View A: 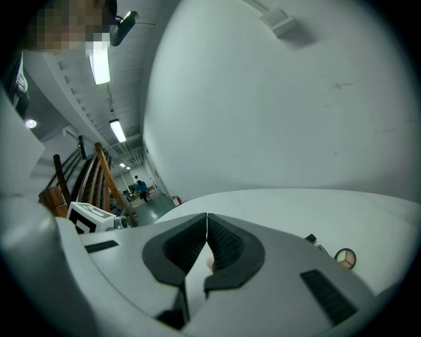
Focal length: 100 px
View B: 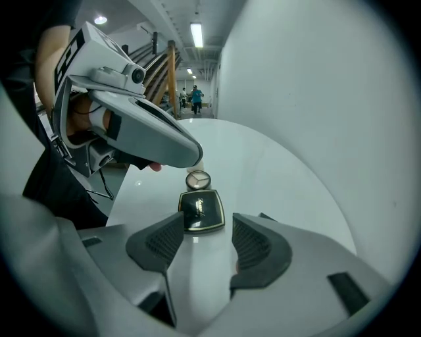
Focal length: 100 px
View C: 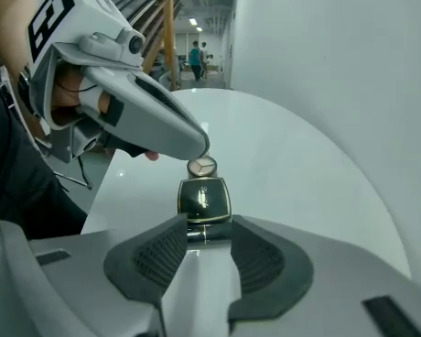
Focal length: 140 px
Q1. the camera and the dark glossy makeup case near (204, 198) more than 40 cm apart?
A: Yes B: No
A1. B

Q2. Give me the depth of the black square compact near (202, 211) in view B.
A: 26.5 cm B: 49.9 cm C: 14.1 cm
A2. C

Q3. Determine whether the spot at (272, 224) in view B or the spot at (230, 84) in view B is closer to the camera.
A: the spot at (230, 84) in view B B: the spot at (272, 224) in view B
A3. B

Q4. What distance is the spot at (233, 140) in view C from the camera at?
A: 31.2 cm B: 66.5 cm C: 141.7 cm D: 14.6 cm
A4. A

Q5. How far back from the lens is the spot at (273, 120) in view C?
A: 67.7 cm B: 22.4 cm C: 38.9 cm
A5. C

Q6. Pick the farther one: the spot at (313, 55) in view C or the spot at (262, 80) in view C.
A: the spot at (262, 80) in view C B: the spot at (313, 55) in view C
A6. A

